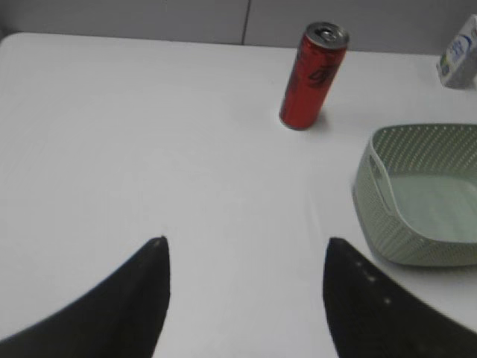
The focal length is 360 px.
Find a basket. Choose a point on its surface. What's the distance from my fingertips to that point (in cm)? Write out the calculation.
Where the fingertips would meet: pixel (247, 267), depth ≈ 12.0 cm
Basket: pixel (414, 192), depth ≈ 47.7 cm
Ahead = object depth − fingertip depth = 47.7 − 12.0 = 35.7 cm
Right of the fingertips ≈ 22.3 cm
Down from the fingertips ≈ -0.2 cm
Straight-line distance = √(ahead² + right² + down²) = √(35.7² + 22.3² + (-0.2)²) = 42.1 cm
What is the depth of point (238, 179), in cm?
46.5
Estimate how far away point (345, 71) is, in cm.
62.6
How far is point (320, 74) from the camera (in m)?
0.437
